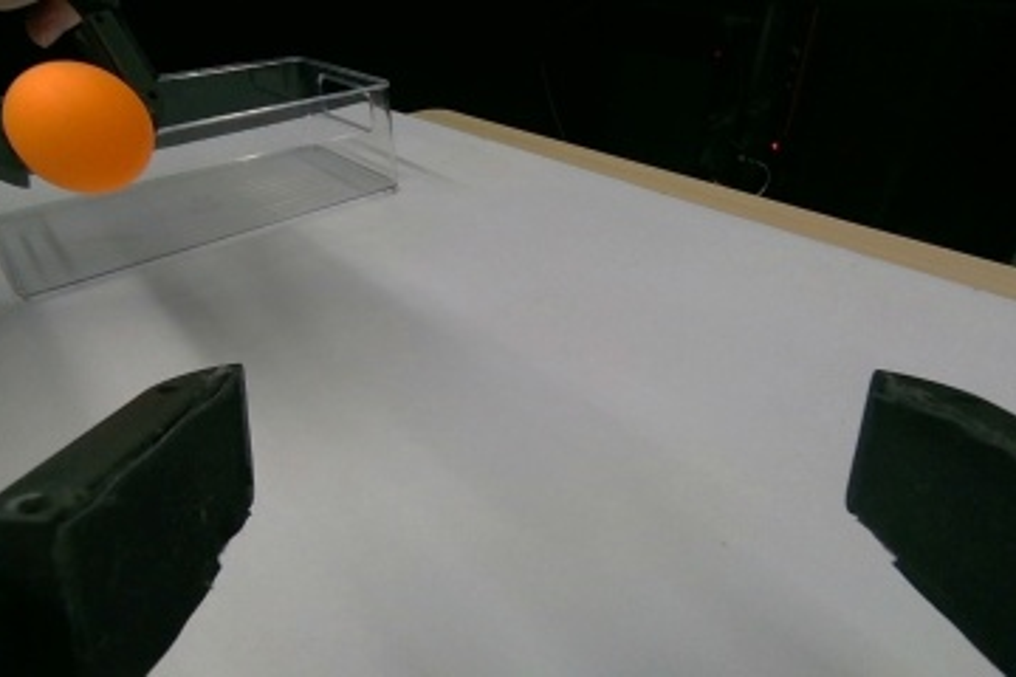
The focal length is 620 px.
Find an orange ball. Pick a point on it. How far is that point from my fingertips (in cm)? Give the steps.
Where the fingertips would meet: at (535, 374), depth ~ 11.2 cm
Orange ball: at (77, 131), depth ~ 18.5 cm
Ahead = object depth - fingertip depth = 18.5 - 11.2 = 7.3 cm
Right of the fingertips ~ -13.3 cm
Down from the fingertips ~ -6.9 cm
Total distance = sqrt(ahead**2 + right**2 + down**2) = sqrt(7.3**2 + (-13.3)**2 + (-6.9)**2) = 16.7 cm
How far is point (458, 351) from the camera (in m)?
0.30
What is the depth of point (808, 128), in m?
1.41
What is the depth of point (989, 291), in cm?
32.5
